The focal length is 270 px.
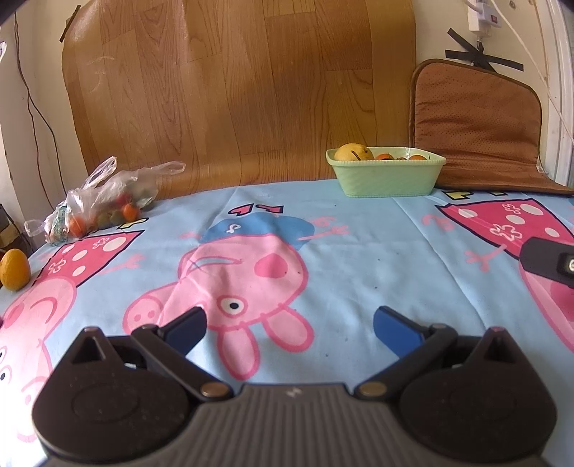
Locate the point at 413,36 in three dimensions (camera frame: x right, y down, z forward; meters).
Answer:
(0.214, -0.375, 0.330)

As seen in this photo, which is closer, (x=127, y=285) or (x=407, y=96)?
(x=127, y=285)

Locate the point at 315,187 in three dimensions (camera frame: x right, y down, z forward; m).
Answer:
(0.035, -0.093, 0.411)

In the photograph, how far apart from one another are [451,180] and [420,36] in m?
0.293

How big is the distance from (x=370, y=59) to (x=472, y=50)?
239 millimetres

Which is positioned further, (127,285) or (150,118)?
(150,118)

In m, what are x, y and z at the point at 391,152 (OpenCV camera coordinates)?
(0.183, -0.177, 0.456)

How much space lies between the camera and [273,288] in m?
0.203

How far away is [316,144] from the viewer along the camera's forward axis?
1.569ft

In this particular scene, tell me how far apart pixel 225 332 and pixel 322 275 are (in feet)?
0.287

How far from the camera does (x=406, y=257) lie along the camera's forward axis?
215 mm

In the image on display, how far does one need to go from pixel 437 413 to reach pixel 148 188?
0.508m

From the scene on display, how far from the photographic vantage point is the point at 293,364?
0.469ft

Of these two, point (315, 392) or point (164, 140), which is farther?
point (164, 140)

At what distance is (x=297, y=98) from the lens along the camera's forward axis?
427 mm

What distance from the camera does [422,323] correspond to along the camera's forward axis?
0.500 feet

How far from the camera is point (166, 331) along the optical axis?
9.8cm

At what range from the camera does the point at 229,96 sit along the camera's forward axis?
422 millimetres

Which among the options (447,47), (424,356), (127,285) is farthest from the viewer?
(447,47)

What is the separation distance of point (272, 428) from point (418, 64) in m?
0.559

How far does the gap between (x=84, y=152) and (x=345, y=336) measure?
0.698m

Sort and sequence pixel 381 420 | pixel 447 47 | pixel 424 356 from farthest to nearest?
pixel 447 47, pixel 424 356, pixel 381 420

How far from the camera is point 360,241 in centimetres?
25.0
